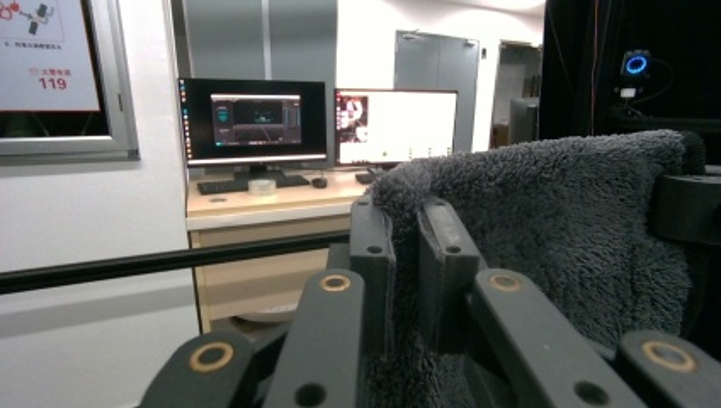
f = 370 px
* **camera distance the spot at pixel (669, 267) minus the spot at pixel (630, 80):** -114.1 centimetres
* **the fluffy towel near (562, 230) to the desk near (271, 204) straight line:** 120.8 centimetres
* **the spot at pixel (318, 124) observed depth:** 169.8 centimetres
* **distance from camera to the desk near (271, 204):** 129.2 centimetres
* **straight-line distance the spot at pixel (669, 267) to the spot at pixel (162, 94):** 120.6 centimetres
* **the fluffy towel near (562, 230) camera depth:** 15.2 centimetres
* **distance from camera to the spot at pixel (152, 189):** 110.6 centimetres
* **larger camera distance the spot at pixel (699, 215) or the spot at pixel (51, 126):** the spot at pixel (51, 126)
